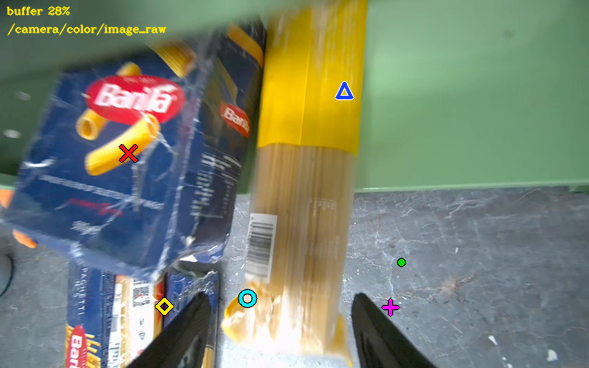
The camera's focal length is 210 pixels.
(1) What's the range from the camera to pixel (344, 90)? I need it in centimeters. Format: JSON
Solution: {"estimate_cm": 14.0}
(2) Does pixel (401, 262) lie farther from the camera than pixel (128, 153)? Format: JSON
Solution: {"estimate": true}
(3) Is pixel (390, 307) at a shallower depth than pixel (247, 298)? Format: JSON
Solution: {"estimate": false}
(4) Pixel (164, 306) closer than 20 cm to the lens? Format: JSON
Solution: {"estimate": false}
